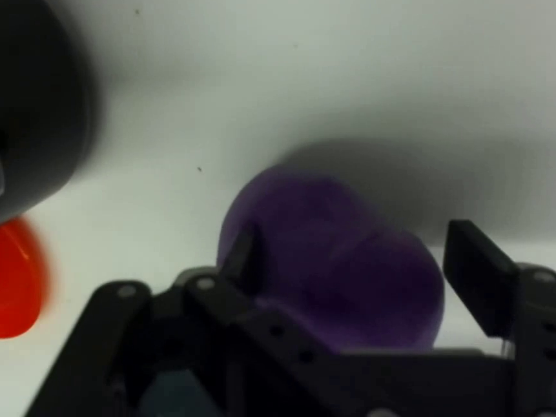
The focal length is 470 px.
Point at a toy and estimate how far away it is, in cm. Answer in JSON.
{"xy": [321, 255], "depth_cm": 14.5}
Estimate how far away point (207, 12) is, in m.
0.172
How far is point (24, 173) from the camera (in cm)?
15.9
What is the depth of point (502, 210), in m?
0.171
